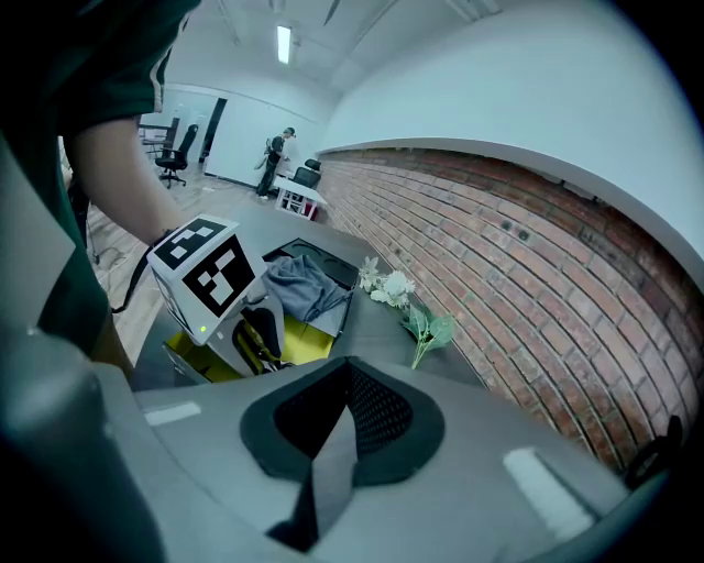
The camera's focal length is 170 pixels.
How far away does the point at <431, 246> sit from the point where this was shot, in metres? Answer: 0.707 metres
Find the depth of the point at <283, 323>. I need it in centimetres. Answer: 22.8 centimetres
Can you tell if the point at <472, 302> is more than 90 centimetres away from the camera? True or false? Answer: False
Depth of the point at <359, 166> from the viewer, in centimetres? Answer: 149.1 centimetres
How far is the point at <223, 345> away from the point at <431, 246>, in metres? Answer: 0.785 metres
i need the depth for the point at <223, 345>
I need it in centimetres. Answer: 14.9 centimetres
